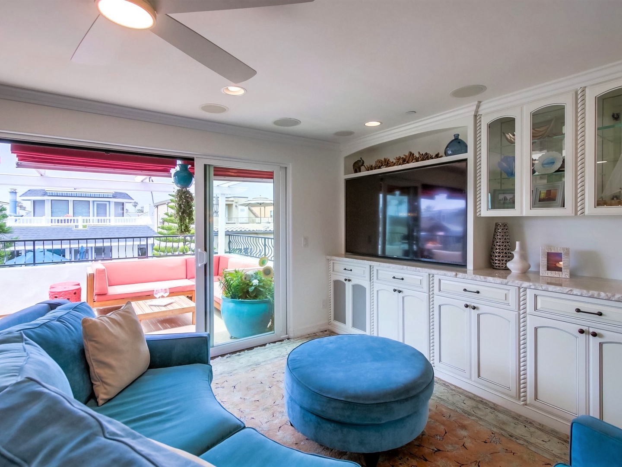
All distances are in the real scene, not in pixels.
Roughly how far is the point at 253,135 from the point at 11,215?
5.16 meters

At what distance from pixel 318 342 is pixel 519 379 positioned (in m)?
1.46

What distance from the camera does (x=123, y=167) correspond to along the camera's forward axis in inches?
159

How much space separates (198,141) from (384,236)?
7.20ft

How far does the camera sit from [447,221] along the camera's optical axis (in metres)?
2.92

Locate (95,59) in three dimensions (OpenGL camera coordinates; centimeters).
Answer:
(-104, 84, -156)

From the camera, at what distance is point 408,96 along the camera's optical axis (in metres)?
2.53

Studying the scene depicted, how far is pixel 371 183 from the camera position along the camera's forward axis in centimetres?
373

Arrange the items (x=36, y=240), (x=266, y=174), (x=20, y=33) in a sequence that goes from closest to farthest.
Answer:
(x=20, y=33), (x=266, y=174), (x=36, y=240)

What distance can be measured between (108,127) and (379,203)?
2.71 meters

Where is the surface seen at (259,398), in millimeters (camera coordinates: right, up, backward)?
(-403, -1297, -2538)

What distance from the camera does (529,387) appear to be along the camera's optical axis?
7.28ft

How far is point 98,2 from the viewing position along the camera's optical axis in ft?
3.83

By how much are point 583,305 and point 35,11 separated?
333 cm

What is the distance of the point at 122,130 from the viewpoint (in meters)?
2.83

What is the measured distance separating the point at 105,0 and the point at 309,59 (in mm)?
1092

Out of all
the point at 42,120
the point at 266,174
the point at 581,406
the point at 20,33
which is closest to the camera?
the point at 20,33

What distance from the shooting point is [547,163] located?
7.64 ft

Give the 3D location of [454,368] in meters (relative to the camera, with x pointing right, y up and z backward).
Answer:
(1.21, -1.14, -2.70)

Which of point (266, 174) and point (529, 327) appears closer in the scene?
point (529, 327)

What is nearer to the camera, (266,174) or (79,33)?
(79,33)

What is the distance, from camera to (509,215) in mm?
2521

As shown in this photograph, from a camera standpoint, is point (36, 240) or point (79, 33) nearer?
point (79, 33)
